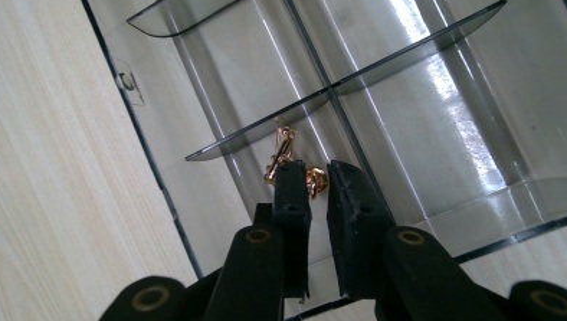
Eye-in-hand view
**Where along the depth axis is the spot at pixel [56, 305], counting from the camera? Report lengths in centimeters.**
16 cm

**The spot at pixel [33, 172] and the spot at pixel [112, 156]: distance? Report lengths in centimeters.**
5 cm

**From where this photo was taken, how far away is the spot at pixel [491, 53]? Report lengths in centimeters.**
12 cm

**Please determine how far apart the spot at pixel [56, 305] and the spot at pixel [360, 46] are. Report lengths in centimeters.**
20 cm

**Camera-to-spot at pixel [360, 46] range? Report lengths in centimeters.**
13 cm

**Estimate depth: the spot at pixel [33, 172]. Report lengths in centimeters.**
16 cm

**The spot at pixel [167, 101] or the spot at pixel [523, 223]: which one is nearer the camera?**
The spot at pixel [523, 223]

